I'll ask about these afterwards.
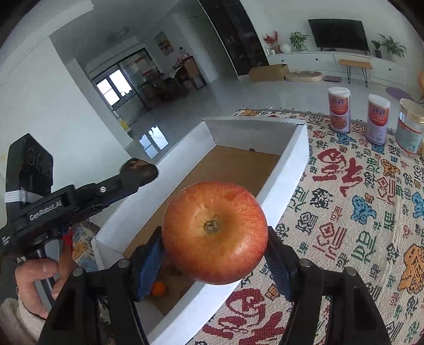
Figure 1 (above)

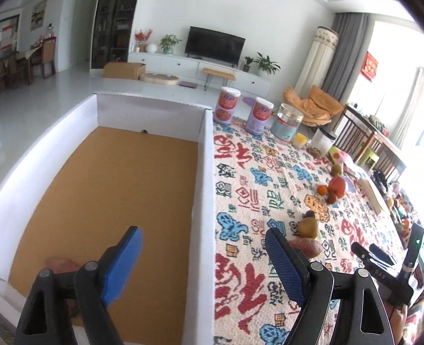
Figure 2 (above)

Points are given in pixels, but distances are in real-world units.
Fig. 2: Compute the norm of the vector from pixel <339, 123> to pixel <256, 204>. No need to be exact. 101 inches.
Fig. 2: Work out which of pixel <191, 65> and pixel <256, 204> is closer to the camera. Pixel <256, 204>.
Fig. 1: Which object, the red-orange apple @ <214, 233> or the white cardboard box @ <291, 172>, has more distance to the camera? The white cardboard box.
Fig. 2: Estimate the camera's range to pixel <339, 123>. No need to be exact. 81 inches.
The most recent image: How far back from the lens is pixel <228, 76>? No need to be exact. 93 inches.
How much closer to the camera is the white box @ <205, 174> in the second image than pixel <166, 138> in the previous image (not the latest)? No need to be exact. 85 inches.
